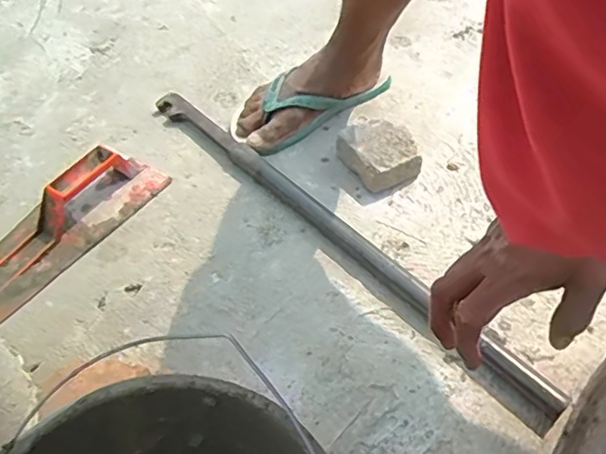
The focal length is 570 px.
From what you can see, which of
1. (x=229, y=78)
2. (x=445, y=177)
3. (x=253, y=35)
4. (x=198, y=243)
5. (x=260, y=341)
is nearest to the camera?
(x=260, y=341)

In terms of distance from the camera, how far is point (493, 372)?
0.461 metres

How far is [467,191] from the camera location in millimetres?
600

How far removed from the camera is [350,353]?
47.5 cm

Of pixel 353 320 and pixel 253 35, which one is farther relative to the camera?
pixel 253 35

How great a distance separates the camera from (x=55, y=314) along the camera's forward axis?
507mm

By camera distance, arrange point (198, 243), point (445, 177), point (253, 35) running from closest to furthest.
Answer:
1. point (198, 243)
2. point (445, 177)
3. point (253, 35)

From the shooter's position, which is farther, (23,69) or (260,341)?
(23,69)

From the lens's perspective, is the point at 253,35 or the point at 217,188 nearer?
the point at 217,188

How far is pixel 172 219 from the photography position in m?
0.583

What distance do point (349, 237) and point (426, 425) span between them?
19.2 centimetres

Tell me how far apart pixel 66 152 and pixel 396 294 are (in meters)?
0.405

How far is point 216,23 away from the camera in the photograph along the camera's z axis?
2.770 ft

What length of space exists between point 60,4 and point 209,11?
0.244m

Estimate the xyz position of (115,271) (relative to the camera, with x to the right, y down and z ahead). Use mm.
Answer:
(-179, 43, 541)

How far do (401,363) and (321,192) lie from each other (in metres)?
0.214

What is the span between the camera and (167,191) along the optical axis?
1.999 ft

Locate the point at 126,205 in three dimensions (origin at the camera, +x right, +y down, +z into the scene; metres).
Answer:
(-0.185, -0.022, 0.595)

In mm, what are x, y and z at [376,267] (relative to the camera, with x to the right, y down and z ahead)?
(69, 38, 539)

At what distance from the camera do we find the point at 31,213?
58.7 cm

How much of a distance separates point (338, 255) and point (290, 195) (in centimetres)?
8.4

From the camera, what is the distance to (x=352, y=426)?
434mm

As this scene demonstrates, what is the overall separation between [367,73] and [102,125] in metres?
0.322
